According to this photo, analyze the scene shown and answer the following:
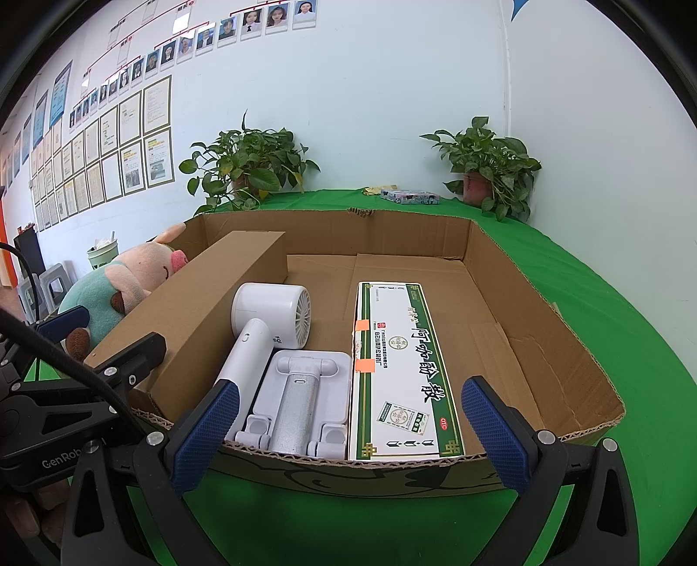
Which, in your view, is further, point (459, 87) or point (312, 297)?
point (459, 87)

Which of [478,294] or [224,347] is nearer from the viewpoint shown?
[224,347]

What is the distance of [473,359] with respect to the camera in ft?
0.748

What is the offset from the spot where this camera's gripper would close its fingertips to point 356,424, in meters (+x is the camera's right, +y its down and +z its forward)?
(0.003, 0.026, -0.001)

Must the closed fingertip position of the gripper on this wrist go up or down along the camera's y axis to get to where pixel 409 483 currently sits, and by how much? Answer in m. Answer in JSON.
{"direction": "down", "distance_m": 0.052}

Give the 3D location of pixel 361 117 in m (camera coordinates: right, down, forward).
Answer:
(0.060, -0.873, 1.039)

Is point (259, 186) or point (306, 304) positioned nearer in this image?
point (306, 304)

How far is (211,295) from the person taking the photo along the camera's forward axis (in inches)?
7.87

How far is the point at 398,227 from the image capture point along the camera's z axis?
15.89 inches

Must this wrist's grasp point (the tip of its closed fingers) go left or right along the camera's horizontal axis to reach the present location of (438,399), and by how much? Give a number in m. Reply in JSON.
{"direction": "right", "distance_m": 0.049}

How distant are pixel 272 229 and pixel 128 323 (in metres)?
0.300

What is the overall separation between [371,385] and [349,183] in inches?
48.91

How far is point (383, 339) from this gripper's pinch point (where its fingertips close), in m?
0.058

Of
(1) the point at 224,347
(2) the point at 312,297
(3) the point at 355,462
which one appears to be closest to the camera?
(3) the point at 355,462

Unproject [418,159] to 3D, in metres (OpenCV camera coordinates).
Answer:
(0.332, -0.682, 1.113)

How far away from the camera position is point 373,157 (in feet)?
3.737

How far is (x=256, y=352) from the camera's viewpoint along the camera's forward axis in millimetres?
189

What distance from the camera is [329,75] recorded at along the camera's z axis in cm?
93.5

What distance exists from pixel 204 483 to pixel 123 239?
89.44 inches

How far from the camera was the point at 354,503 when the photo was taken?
128 millimetres

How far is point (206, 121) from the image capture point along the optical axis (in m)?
1.087

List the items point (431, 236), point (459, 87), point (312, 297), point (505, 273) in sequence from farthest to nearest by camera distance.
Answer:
point (459, 87)
point (431, 236)
point (312, 297)
point (505, 273)

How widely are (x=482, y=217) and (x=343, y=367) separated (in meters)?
0.869

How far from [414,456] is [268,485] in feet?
0.311

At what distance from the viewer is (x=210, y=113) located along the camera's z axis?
106.4cm

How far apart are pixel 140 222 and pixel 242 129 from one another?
43.63 inches

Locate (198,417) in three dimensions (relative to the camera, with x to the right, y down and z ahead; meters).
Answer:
(-0.050, 0.038, 0.072)
